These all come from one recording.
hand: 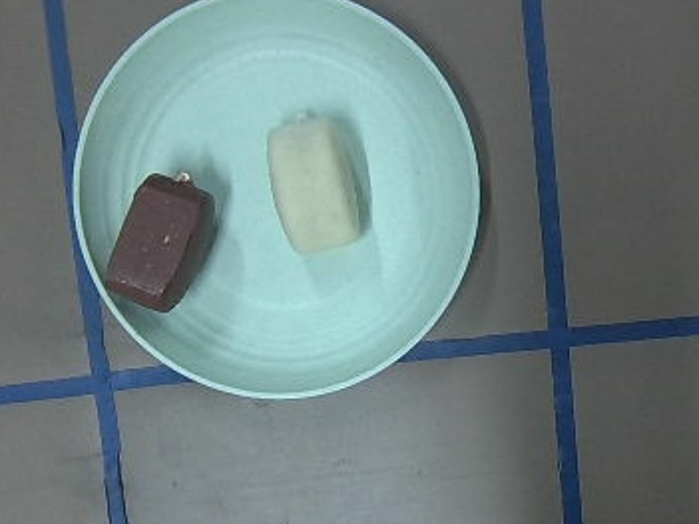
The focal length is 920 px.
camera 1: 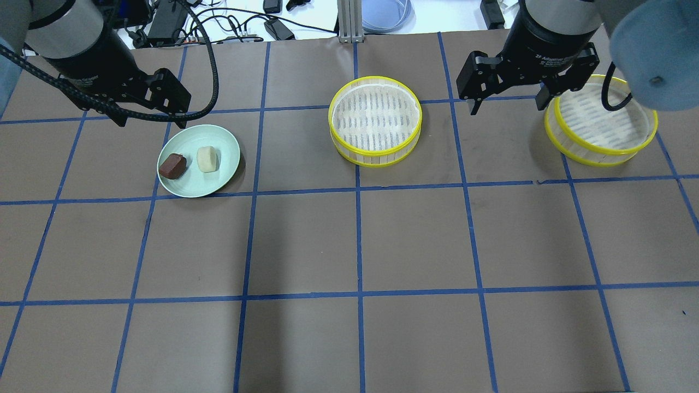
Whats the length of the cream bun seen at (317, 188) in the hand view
6.7 centimetres
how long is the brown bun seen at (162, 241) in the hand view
6.3 centimetres
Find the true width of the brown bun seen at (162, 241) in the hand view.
4.1 centimetres
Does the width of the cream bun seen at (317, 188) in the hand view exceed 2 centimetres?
yes
